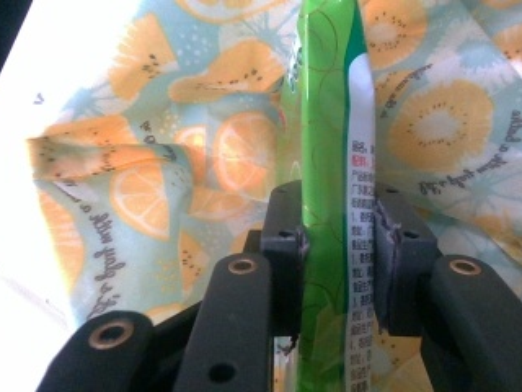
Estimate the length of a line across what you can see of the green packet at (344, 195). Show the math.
Real size ≈ 1.9 cm
Edge pixels: (303, 195), (375, 196)
Size in the image = √((375 − 303)² + (196 − 195)²) = 72 px
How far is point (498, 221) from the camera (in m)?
0.130
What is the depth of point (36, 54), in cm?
45.8
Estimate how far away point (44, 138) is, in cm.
10.8
